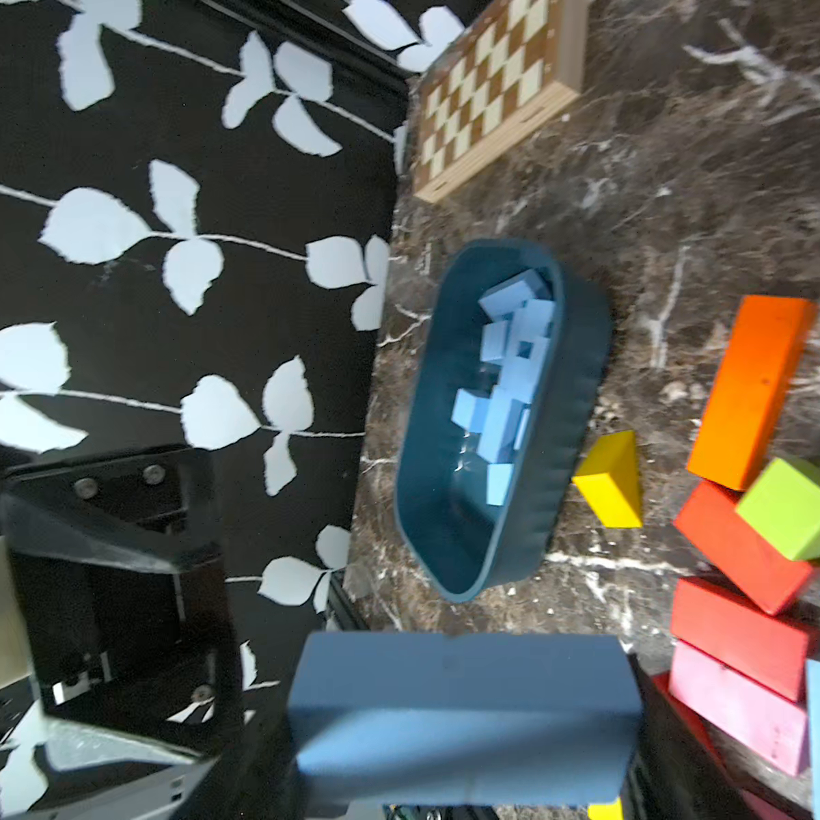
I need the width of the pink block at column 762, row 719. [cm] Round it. About 3 centimeters.
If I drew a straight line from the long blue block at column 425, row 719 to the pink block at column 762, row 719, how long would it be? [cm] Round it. The distance is about 21 centimeters.
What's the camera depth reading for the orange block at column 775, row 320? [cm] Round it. 22 centimeters from the camera.
